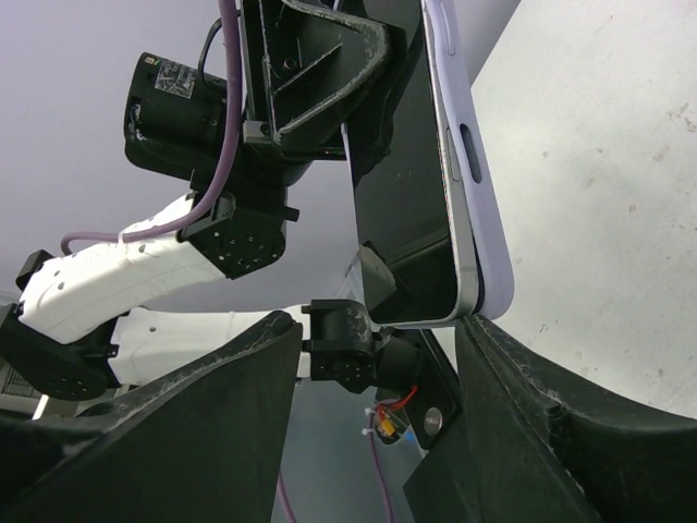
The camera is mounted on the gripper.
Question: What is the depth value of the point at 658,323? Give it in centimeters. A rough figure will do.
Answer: approximately 33 centimeters

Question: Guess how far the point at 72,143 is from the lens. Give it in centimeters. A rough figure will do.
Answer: approximately 65 centimeters

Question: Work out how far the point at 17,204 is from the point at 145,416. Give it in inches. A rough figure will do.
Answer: approximately 29 inches

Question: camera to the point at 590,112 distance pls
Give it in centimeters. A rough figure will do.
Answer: approximately 46 centimeters

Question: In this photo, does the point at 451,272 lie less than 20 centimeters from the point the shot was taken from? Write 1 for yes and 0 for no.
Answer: 1

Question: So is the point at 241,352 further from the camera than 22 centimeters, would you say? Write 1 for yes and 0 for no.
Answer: 0

